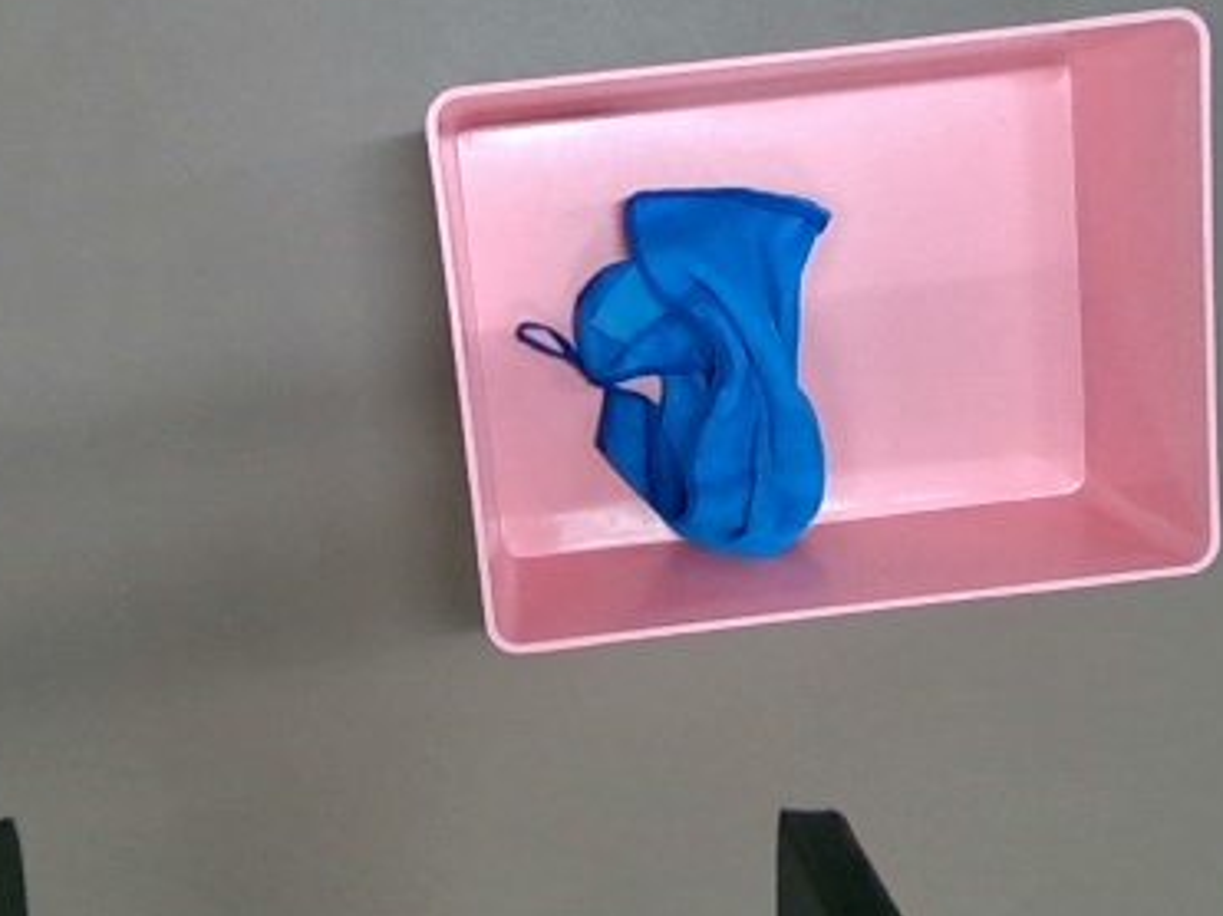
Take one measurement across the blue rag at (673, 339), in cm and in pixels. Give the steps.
Physical size ~ 15.9 cm
Edges: (671, 524), (675, 191)
Size in pixels = sqrt((675 - 671)**2 + (524 - 191)**2) = 333 px
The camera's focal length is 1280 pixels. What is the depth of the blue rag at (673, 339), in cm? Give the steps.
Depth = focal length * physical size / size in pixels = 1280 * 15.9 / 333 = 61.1 cm
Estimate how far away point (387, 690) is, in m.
0.661
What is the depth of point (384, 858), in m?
0.676
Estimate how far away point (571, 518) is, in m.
0.646
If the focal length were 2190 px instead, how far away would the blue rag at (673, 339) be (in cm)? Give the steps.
Depth = focal length * physical size / size in pixels = 2190 * 15.9 / 333 = 104.6 cm
